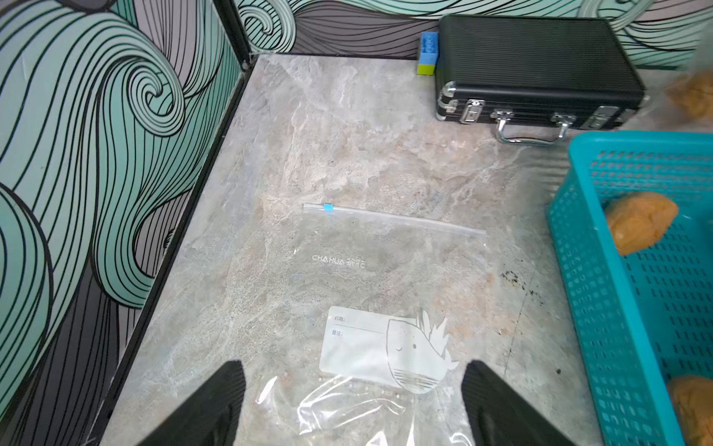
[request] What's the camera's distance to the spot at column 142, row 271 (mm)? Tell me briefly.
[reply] Roughly 380 mm.
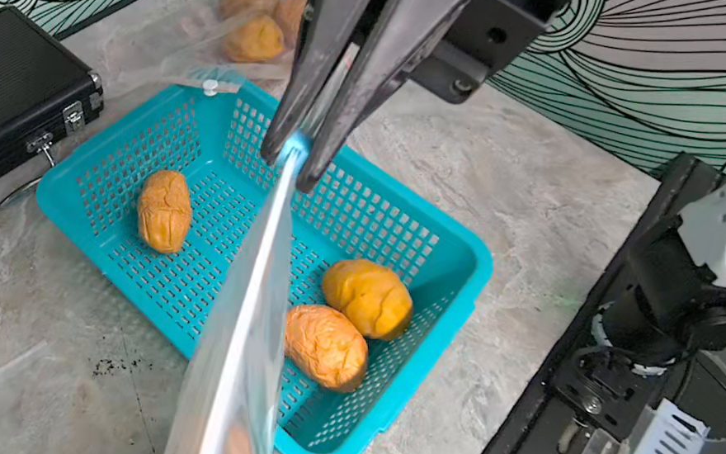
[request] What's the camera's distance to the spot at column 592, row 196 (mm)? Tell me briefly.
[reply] Roughly 786 mm.
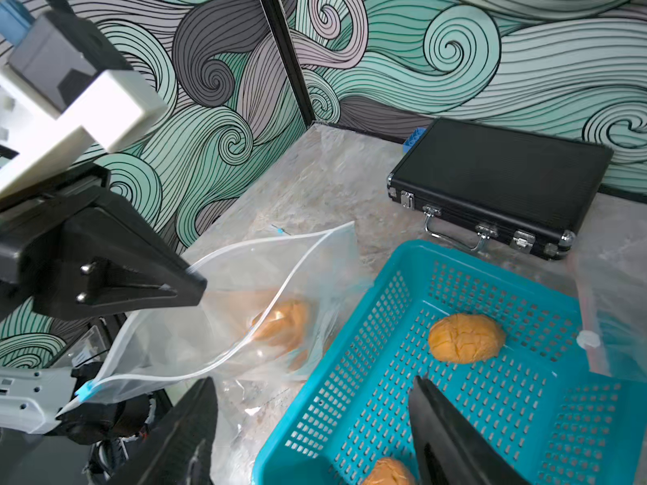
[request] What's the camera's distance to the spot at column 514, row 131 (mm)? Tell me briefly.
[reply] Roughly 531 mm.
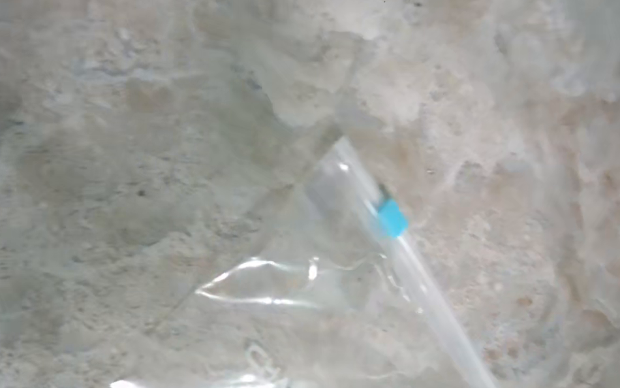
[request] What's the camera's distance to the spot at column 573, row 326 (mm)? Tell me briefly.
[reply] Roughly 256 mm.
